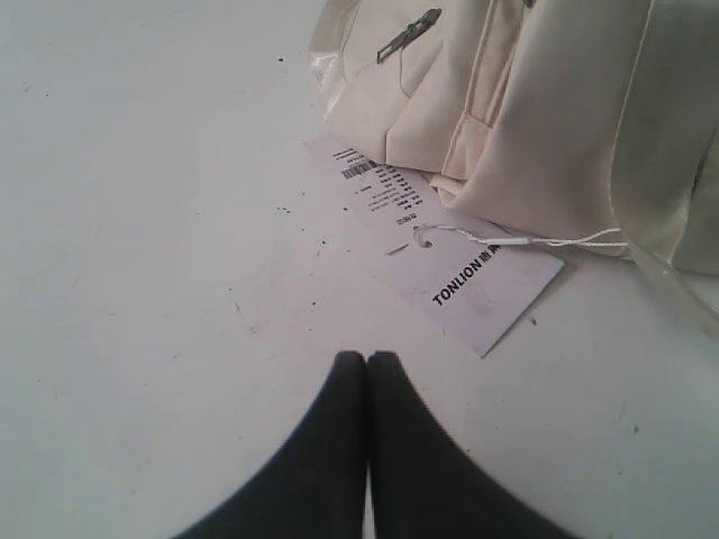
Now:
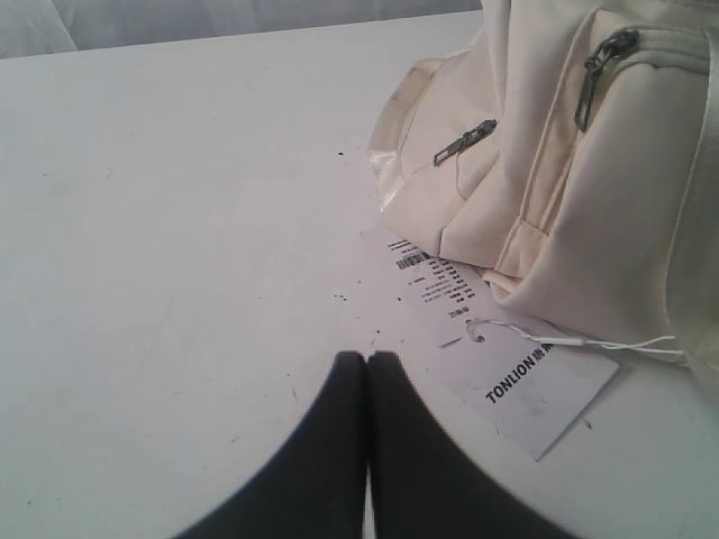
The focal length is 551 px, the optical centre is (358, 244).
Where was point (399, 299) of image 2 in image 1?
[345, 209]
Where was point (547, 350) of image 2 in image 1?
[494, 252]
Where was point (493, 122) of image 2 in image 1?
[438, 11]
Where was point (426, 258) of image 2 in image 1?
[373, 167]
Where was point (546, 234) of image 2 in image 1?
[491, 127]
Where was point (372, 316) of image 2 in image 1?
[317, 227]
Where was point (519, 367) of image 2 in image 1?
[466, 270]
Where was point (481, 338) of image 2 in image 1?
[428, 244]
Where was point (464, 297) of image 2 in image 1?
[412, 203]
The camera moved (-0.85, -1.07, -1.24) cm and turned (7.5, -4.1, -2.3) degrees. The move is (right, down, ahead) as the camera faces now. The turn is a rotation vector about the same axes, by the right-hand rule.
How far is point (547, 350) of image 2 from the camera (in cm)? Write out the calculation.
Match in image 1: (494, 252)
Lens distortion: small
Corrected for the turn = (494, 252) rotated by (-7.5, 4.1, 2.3) degrees = (537, 332)
Parallax in y = 332 − 350 = -18 px
Pixels from centre = 332 − 244 = 88 px
Depth = (focal length × move down − pixels from centre × move ahead) ÷ parallax = (551 × (-1.07) − 88 × (-1.24)) ÷ (-18) = (-589.57 − (-109.12)) ÷ (-18) = -480.45 ÷ (-18) = 26.7 cm
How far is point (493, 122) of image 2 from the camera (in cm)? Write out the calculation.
Match in image 1: (438, 11)
Lens distortion: small
Corrected for the turn = (438, 11) rotated by (-7.5, 4.1, 2.3) degrees = (482, 94)
Parallax in y = 94 − 122 = -28 px
Pixels from centre = 94 − 244 = -150 px
Depth = (focal length × move down − pixels from centre × move ahead) ÷ parallax = (551 × (-1.07) − (-150) × (-1.24)) ÷ (-28) = (-589.57 − 186) ÷ (-28) = -775.57 ÷ (-28) = 27.7 cm
